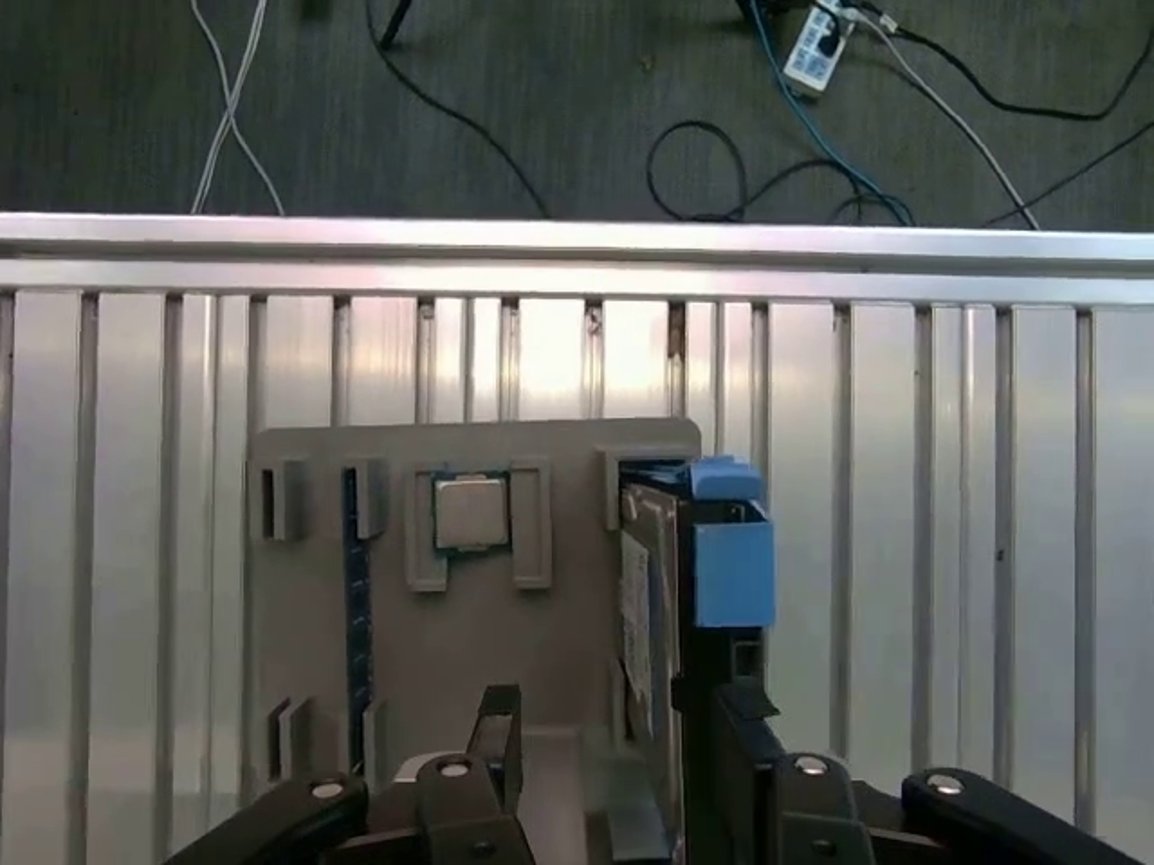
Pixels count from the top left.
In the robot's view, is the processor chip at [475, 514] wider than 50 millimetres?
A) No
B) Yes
A)
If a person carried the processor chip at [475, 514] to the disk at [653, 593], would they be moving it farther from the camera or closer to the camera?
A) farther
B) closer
B)
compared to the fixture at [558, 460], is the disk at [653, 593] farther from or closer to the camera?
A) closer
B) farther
A)
